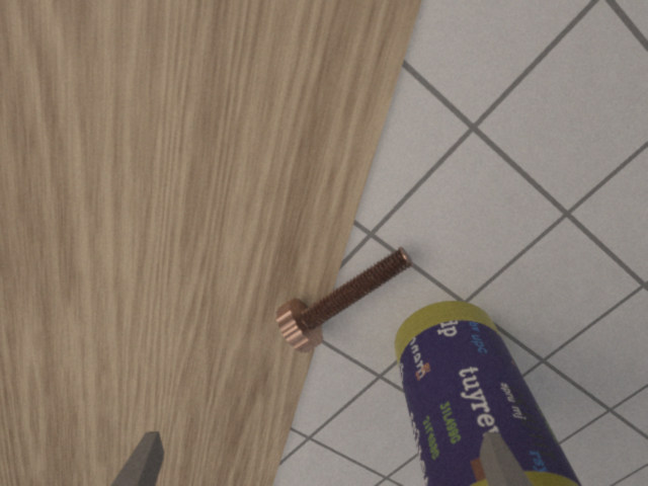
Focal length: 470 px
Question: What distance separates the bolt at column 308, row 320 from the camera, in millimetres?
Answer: It's 205 millimetres away.

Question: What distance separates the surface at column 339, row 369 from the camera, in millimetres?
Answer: It's 243 millimetres away.

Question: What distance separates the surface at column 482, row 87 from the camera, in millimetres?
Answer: It's 176 millimetres away.

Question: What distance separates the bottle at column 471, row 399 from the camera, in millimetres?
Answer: It's 172 millimetres away.

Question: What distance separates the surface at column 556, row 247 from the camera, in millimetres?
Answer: It's 211 millimetres away.

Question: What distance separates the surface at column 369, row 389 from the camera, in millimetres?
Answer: It's 250 millimetres away.

